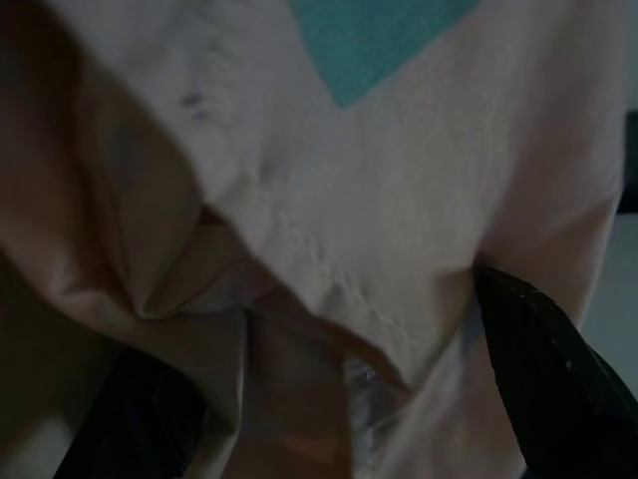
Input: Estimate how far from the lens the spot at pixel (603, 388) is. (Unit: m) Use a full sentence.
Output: The depth of the spot at pixel (603, 388) is 0.069 metres.
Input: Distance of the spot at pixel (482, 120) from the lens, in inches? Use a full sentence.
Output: The spot at pixel (482, 120) is at a depth of 3.3 inches.
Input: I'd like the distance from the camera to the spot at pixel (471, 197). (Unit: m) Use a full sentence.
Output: Along the camera's viewing axis, the spot at pixel (471, 197) is 0.090 metres out.
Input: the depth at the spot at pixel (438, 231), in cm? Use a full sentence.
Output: The distance from the camera to the spot at pixel (438, 231) is 8.9 centimetres.
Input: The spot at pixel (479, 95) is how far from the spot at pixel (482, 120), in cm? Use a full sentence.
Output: The estimated distance from the spot at pixel (479, 95) to the spot at pixel (482, 120) is 0.6 centimetres.
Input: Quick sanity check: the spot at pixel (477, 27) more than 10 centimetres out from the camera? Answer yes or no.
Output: no
